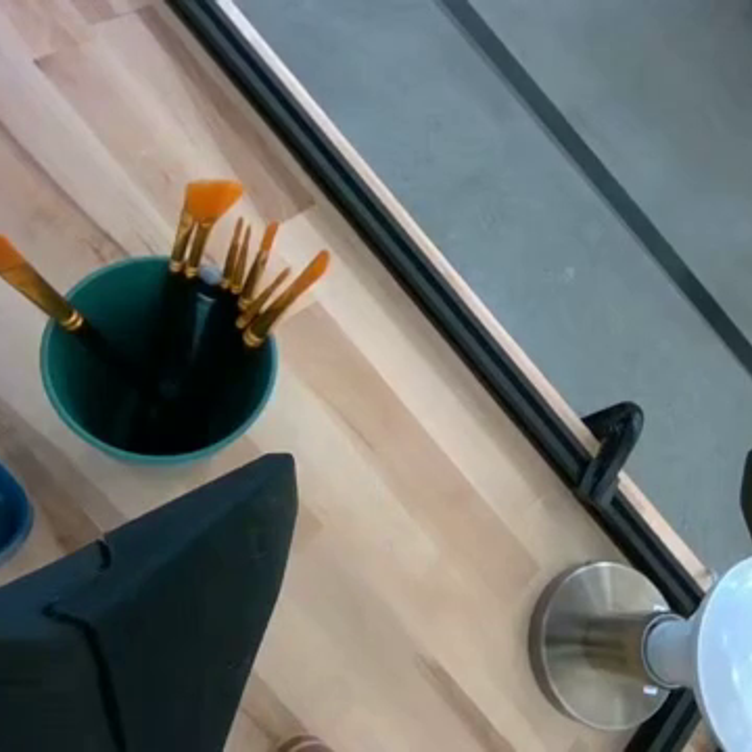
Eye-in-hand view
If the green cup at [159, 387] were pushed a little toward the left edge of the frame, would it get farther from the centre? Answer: yes
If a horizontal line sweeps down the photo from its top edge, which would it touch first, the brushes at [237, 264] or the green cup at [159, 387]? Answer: the brushes
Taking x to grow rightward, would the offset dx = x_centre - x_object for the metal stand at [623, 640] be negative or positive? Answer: negative
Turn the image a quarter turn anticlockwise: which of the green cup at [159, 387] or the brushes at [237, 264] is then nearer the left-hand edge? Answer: the brushes
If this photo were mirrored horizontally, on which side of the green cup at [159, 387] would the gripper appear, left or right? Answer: left
